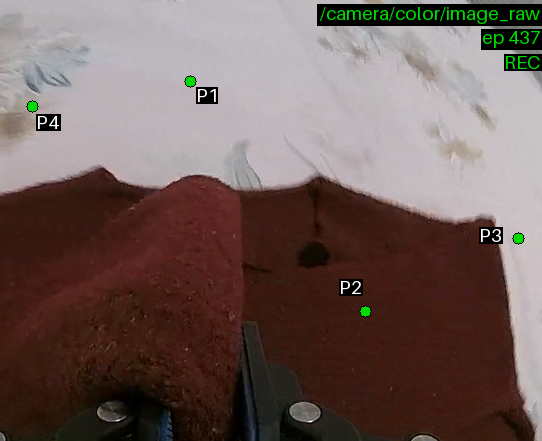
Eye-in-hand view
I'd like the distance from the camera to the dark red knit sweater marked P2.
28.4 cm
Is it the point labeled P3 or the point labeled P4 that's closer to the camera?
the point labeled P4
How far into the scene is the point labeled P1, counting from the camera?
36.8 cm
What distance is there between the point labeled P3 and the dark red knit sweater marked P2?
26.3 cm
